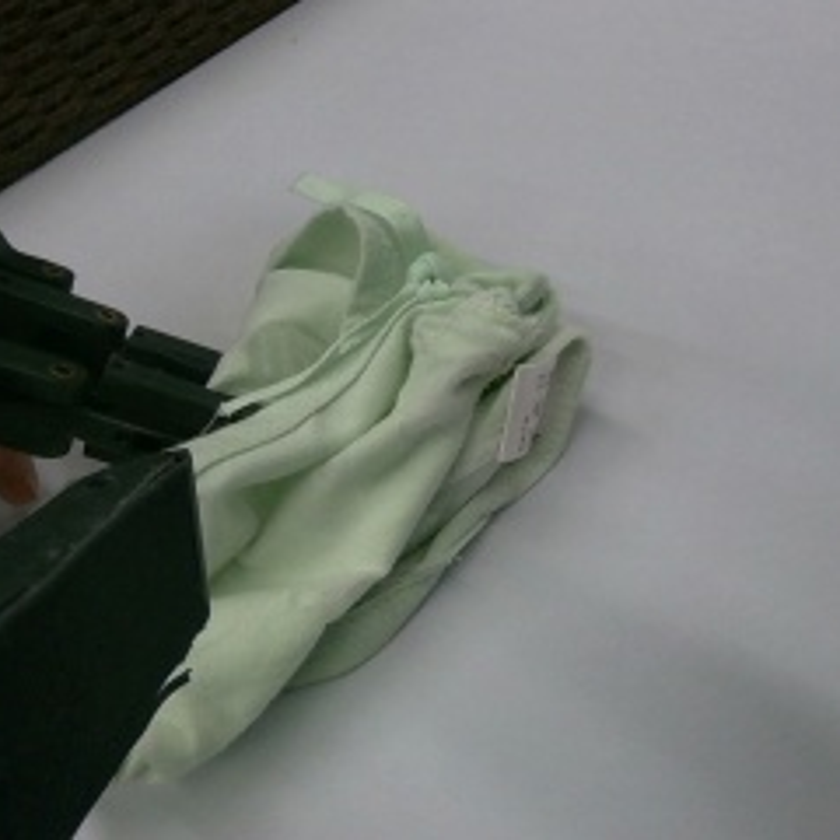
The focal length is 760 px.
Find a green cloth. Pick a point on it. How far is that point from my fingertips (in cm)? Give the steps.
Where the fingertips would meet: at (566, 464), depth ≈ 11.2 cm
Green cloth: at (362, 509), depth ≈ 14.7 cm
Ahead = object depth - fingertip depth = 14.7 - 11.2 = 3.5 cm
Right of the fingertips ≈ -3.7 cm
Down from the fingertips ≈ 1.1 cm
Distance = sqrt(ahead^2 + right^2 + down^2) = sqrt(3.5^2 + (-3.7)^2 + 1.1^2) = 5.2 cm
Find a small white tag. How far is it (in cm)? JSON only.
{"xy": [523, 407], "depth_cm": 15.6}
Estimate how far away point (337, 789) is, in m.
0.137
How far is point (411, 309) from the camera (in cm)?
16.3
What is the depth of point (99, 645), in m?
0.068
